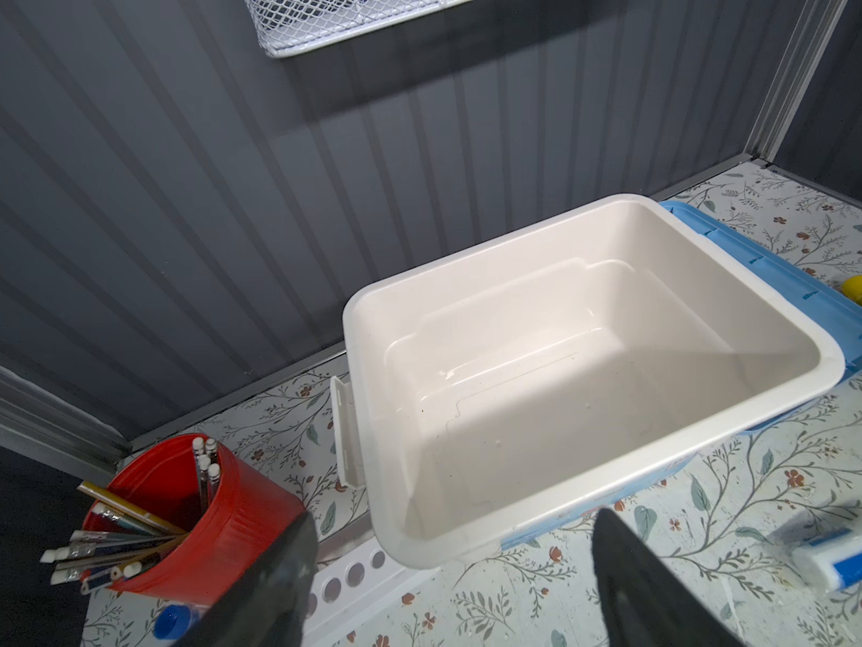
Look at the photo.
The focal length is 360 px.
| fingertip-to-white bin at (579, 349) distance | 41.2 centimeters |
